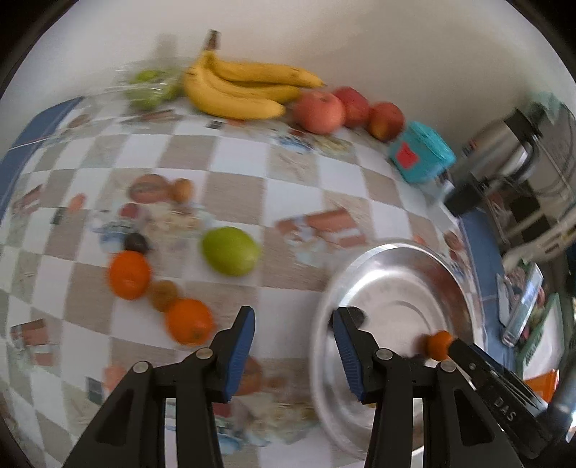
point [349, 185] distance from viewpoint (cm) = 27.1
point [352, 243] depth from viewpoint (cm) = 23.7
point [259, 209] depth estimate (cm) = 22.2
